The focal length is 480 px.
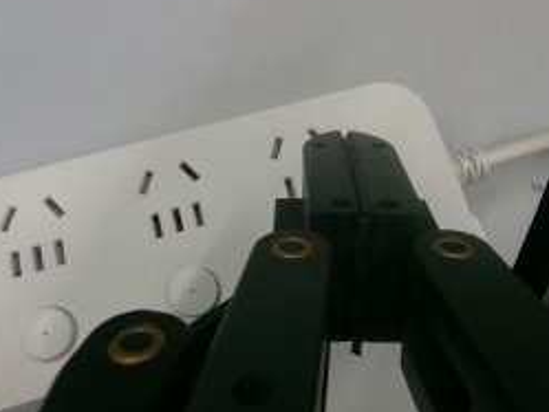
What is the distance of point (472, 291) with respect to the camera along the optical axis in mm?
65

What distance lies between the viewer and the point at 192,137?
0.16 metres

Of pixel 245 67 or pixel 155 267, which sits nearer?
pixel 155 267

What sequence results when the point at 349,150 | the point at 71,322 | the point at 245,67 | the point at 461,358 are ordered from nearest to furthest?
the point at 461,358, the point at 349,150, the point at 71,322, the point at 245,67

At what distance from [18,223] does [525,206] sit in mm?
178

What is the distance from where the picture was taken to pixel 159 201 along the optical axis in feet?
0.50

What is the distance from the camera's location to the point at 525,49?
0.20 m

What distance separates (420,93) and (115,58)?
12.6 cm

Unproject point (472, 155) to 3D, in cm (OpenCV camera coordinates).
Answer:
(7.0, -1.8, 16.3)

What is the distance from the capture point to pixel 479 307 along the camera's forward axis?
6.2cm

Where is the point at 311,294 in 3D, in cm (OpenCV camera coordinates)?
(0.5, 1.2, 6.7)

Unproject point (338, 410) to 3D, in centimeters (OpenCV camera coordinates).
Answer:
(2.2, 7.0, 16.2)

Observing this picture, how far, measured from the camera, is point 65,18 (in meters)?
0.21

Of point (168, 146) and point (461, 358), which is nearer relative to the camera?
point (461, 358)

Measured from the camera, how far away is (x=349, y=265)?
8.8 centimetres

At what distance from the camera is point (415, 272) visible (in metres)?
0.07

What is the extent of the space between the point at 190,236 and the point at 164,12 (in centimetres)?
11.1

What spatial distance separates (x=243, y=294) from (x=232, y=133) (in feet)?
0.32

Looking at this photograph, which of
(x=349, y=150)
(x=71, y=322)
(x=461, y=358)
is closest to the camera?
(x=461, y=358)

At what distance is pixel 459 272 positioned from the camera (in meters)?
0.07

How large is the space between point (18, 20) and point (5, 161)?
64 mm

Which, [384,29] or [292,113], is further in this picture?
[384,29]

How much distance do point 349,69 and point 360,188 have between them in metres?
0.12
